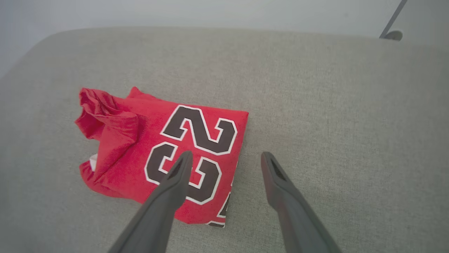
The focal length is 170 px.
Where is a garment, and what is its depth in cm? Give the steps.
Position in the image: (145, 127)
Opposite edges: (142, 202), (164, 100)
Size in the image = sqrt((164 - 142)^2 + (202 - 100)^2) = 104 px
Real size: about 12.0 cm
Depth = focal length * real size / size in the image = 170 * 12.0 / 104 = 19.6 cm
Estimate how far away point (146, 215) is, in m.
0.064
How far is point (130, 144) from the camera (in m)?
0.196
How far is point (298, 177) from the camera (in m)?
0.195
